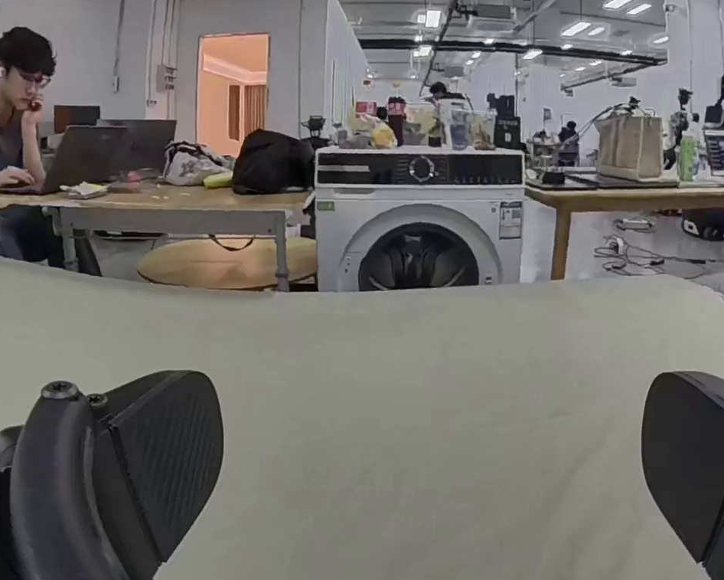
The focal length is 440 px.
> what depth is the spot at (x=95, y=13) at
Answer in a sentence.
The estimated depth of the spot at (x=95, y=13) from the camera is 4.45 m.
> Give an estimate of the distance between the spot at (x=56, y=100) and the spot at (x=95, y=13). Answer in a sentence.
From the spot at (x=56, y=100) to the spot at (x=95, y=13) it is 1.40 m.
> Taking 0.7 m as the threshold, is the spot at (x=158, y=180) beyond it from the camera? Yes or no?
Yes
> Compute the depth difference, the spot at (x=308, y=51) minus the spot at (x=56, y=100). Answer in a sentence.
Along the viewing axis, the spot at (x=308, y=51) lies beyond the spot at (x=56, y=100) by 1.17 m.
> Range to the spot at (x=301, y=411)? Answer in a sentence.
The z-distance from the camera to the spot at (x=301, y=411) is 0.51 m.
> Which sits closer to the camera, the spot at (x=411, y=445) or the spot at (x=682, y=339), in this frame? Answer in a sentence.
From the camera's viewpoint, the closer of the spot at (x=411, y=445) and the spot at (x=682, y=339) is the spot at (x=411, y=445).
